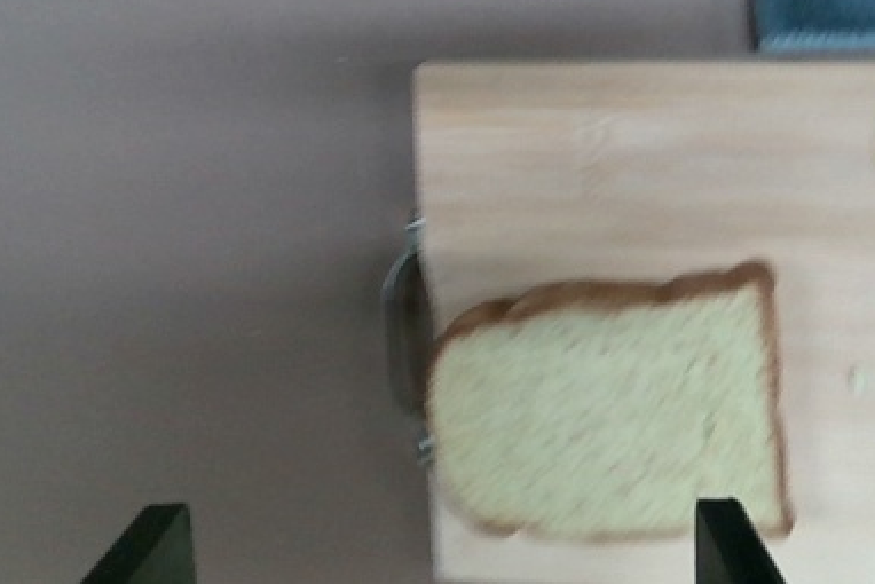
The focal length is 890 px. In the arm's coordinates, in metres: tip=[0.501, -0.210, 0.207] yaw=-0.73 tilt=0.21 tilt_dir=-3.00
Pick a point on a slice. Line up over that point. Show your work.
Slice: at (594, 406)
Going straight down, the gripper lands at: (540, 207)
Error right in the image ≈ 0.023 m
Error up in the image ≈ -0.077 m
Image right, in the arm's axes = (cos(yaw), sin(yaw)) = (cos(-0.73), sin(-0.73)) = (0.745, -0.667)
Image up, in the arm's axes = (-sin(yaw), cos(yaw)) = (0.667, 0.745)
Move = error right * image right + error up * image up = 0.023 * (0.745, -0.667) + (-0.077) * (0.667, 0.745) = (-0.034, -0.073) m
Goal = tip + move = (0.501, -0.210) + (-0.034, -0.073) = (0.467, -0.283) m
Length of the move = sqrt((-0.034)^2 + (-0.073)^2) = 0.081 m
Lined up before moving (within 0.02 m)? 0.081 >= 0.02, so no
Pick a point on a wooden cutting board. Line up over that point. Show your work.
Wooden cutting board: at (557, 168)
Going straight down, the gripper lands at: (540, 207)
Error right in the image ≈ 0.007 m
Error up in the image ≈ 0.017 m
Image right, in the arm's axes = (cos(yaw), sin(yaw)) = (cos(-0.73), sin(-0.73)) = (0.745, -0.667)
Image up, in the arm's axes = (-sin(yaw), cos(yaw)) = (0.667, 0.745)
Move = error right * image right + error up * image up = 0.007 * (0.745, -0.667) + 0.017 * (0.667, 0.745) = (0.017, 0.008) m
Goal = tip + move = (0.501, -0.210) + (0.017, 0.008) = (0.518, -0.202) m
Length of the move = sqrt(0.017^2 + 0.008^2) = 0.019 m
Lined up before moving (within 0.02 m)? 0.019 < 0.02, so yes
